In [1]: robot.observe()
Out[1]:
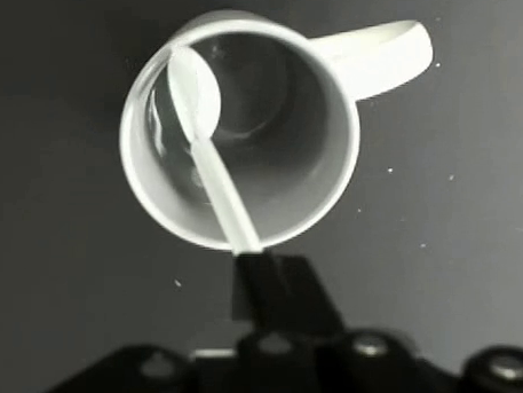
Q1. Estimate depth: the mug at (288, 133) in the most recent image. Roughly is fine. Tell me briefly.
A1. Somewhere near 0.40 m.

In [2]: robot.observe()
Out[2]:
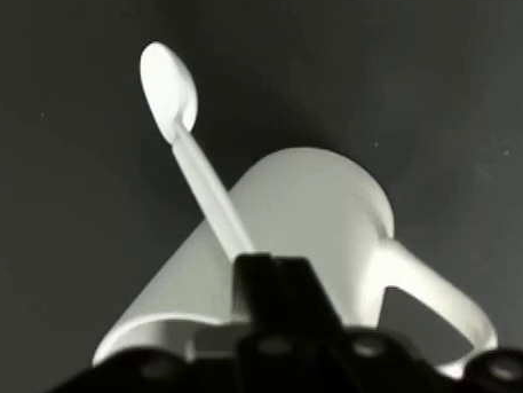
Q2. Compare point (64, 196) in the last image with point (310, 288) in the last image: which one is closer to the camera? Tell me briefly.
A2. Point (310, 288) in the last image.

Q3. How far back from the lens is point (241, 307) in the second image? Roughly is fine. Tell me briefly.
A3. Point (241, 307) in the second image sits about 0.15 m away.

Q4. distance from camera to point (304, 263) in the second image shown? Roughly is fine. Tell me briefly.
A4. Roughly 0.16 m.

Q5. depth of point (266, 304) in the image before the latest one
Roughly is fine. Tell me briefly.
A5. Maybe 0.15 m.

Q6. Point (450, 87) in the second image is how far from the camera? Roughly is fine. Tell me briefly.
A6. Estimated at 0.32 m.

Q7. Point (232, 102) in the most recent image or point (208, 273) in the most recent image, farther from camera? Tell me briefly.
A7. That's point (232, 102) in the most recent image.

